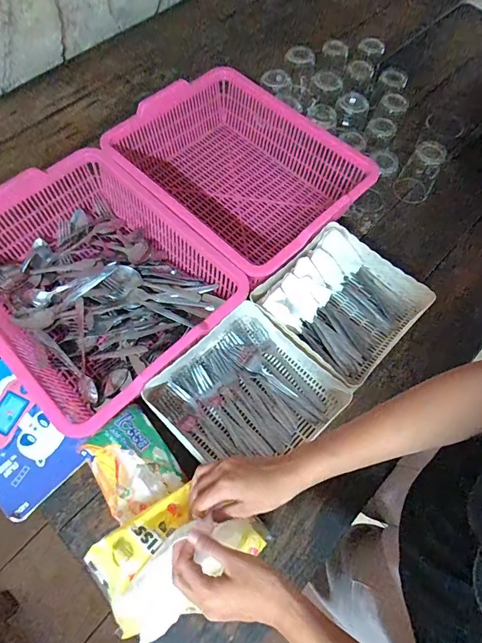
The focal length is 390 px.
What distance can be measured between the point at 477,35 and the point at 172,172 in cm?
85.4

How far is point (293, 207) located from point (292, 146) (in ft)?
0.366

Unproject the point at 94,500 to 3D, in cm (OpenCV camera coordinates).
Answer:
(-19.9, 24.3, 53.2)

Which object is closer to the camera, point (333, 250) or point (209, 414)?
point (209, 414)

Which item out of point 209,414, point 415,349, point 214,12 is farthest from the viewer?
point 214,12

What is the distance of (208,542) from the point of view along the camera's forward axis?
382 millimetres

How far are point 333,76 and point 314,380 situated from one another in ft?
1.960

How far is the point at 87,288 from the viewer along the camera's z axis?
595 millimetres

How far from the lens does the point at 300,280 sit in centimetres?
61.2

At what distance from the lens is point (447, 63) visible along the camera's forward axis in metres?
1.033

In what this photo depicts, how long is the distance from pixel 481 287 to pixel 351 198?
0.290 meters

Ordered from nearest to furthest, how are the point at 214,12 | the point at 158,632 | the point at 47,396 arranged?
1. the point at 158,632
2. the point at 47,396
3. the point at 214,12

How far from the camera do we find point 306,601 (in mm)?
362

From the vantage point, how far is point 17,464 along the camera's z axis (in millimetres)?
537

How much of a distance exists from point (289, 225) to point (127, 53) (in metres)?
0.539

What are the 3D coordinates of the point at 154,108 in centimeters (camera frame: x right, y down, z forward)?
(-15.0, -37.1, 68.1)

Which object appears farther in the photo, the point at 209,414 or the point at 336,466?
the point at 209,414

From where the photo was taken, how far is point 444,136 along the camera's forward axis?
70.8cm

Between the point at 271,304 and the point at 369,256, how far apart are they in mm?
194

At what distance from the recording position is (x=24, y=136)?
2.599ft

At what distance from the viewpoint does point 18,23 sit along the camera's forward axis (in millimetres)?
815

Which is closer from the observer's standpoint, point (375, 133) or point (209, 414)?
point (209, 414)

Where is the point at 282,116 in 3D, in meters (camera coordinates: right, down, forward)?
(0.075, -0.367, 0.700)
